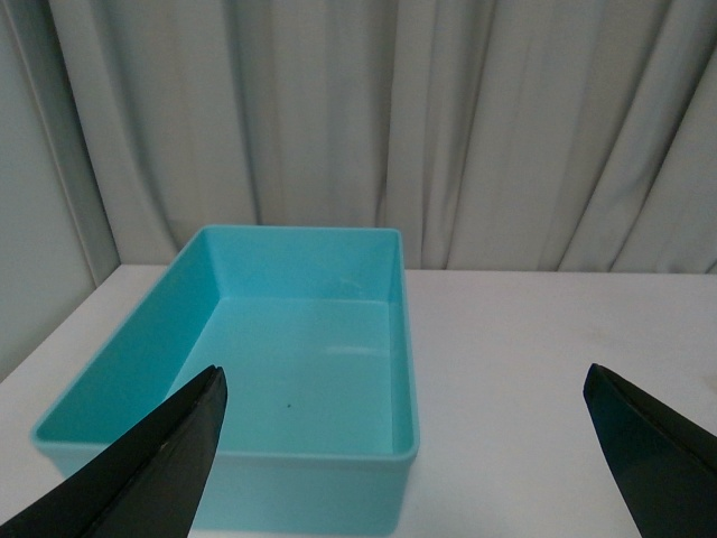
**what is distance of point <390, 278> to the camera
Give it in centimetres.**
54.3 cm

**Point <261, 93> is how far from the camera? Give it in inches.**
19.2 in

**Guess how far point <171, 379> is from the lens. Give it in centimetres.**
43.0 cm

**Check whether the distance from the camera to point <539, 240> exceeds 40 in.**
nope

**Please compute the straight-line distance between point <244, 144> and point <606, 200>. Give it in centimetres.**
43.0 cm

